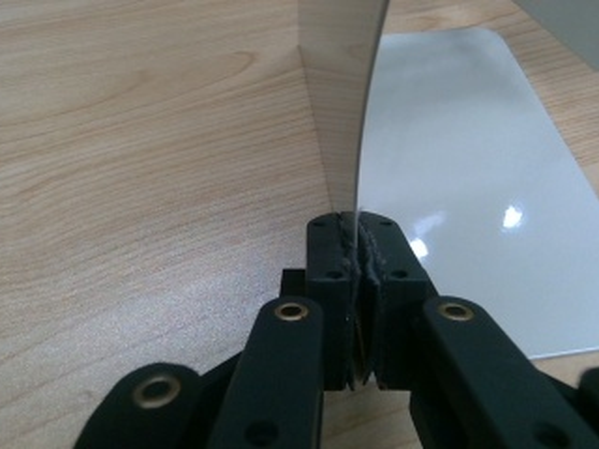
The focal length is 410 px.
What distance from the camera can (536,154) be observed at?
0.14 metres

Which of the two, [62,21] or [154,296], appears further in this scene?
[62,21]

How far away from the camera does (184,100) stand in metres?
0.15

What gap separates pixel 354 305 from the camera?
80 mm

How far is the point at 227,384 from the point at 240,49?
14.2 cm

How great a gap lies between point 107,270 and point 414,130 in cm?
10.9

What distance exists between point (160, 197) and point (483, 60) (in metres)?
0.14

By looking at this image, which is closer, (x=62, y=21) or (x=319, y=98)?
(x=319, y=98)

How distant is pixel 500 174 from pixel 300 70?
8.5 centimetres

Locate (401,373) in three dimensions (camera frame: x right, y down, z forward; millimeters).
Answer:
(19, 28, 76)

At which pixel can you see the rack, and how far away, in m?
(337, 113), 0.094 m

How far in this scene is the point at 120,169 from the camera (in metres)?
0.13

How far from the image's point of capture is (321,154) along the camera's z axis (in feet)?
0.45

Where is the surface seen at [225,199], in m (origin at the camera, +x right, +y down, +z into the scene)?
(-0.023, -0.008, 0.127)

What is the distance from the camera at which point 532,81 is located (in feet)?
0.52

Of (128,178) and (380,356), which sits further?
(128,178)

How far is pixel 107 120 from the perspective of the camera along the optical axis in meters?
0.14

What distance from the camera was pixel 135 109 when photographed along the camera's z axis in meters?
0.15
